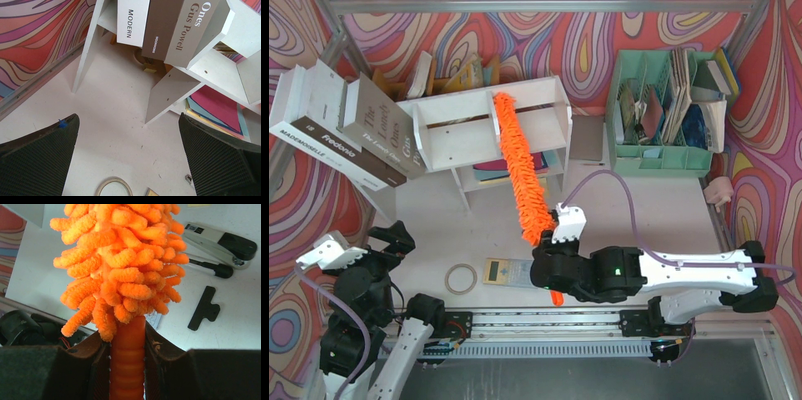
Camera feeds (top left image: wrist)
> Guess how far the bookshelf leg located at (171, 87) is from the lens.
The bookshelf leg located at (171, 87) sits about 45.3 cm away.
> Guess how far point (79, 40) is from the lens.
Point (79, 40) sits about 61.5 cm away.
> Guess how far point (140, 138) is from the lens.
Point (140, 138) sits about 48.1 cm away.
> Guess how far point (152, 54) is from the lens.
Point (152, 54) sits about 26.5 cm away.
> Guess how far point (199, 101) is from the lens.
Point (199, 101) sits about 47.2 cm away.
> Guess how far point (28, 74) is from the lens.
Point (28, 74) sits about 45.4 cm away.
